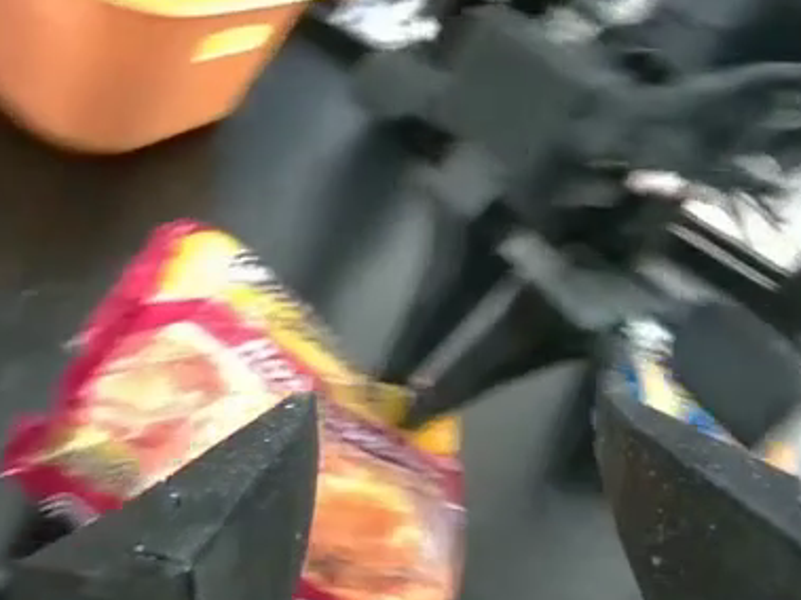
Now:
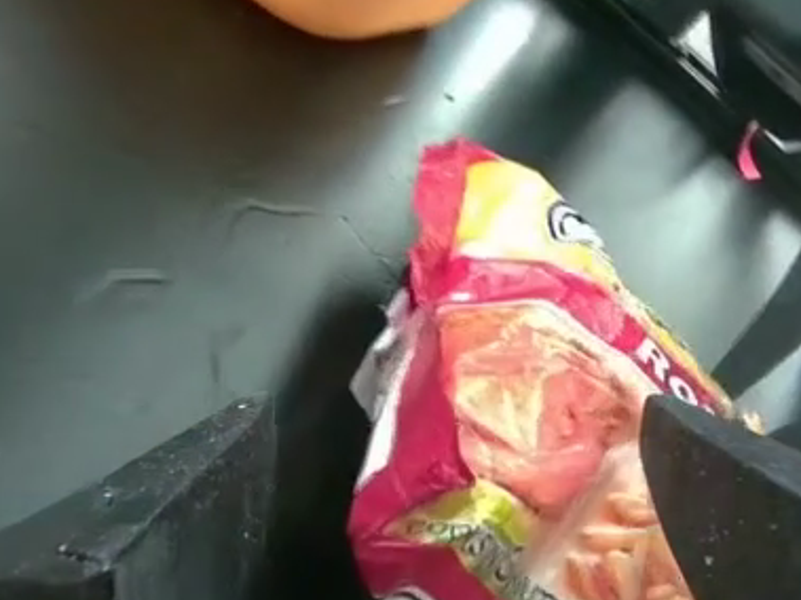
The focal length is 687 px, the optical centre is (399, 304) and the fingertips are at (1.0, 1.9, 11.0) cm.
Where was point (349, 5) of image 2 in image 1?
[118, 131]
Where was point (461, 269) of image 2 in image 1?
[143, 310]
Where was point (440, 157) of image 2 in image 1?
[157, 236]
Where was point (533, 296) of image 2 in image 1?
[182, 320]
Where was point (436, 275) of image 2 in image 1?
[125, 317]
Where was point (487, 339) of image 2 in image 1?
[138, 349]
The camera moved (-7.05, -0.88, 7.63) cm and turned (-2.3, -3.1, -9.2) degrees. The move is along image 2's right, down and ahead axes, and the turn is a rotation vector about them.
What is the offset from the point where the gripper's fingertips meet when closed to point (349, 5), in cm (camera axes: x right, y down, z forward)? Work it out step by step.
Same point in image 1: (118, 131)
Lens distortion: small
Corrected for the turn = (118, 131) rotated by (2.3, 3.1, 9.2) degrees = (190, 65)
Shift in x = 190 - 349 = -159 px
Pixels from centre = 190 - 399 = -209 px
Depth = (focal length × move right - pixels from centre × move ahead) / shift = (687 × (-7.05) - (-209) × 7.63) / (-159) = (-4843.35 - (-1594.67)) / (-159) = -3248.68 / (-159) = 20.4 cm
Right of the camera = (x - centre x) × depth / focal length = (349 - 399) × 20.4 / 687 = -1.5 cm
Down from the camera = (y - centre y) × depth / focal length = (5 - 304) × 20.4 / 687 = -8.9 cm
Offset = (right, down, depth) - fingertips = (-1.5, -8.9, 20.4) - (1.0, 1.9, 11.0) = (-2.5, -10.8, 9.4) cm
If I closed now, would that point be between the fingertips? no
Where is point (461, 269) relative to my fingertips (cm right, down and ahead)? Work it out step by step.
Same point in image 1: (143, 310)
Lens distortion: small
Corrected for the turn = (143, 310) rotated by (2.3, 3.1, 9.2) degrees = (188, 245)
Shift in x = 188 - 461 = -273 px
Pixels from centre = 188 - 399 = -211 px
Depth = (focal length × move right - pixels from centre × move ahead) / shift = (687 × (-7.05) - (-211) × 7.63) / (-273) = (-4843.35 - (-1609.93)) / (-273) = -3233.42 / (-273) = 11.8 cm
Right of the camera = (x - centre x) × depth / focal length = (461 - 399) × 11.8 / 687 = 1.1 cm
Down from the camera = (y - centre y) × depth / focal length = (269 - 304) × 11.8 / 687 = -0.6 cm
Offset = (right, down, depth) - fingertips = (1.1, -0.6, 11.8) - (1.0, 1.9, 11.0) = (0.1, -2.5, 0.8) cm
If I closed now, would that point be between the fingertips? no
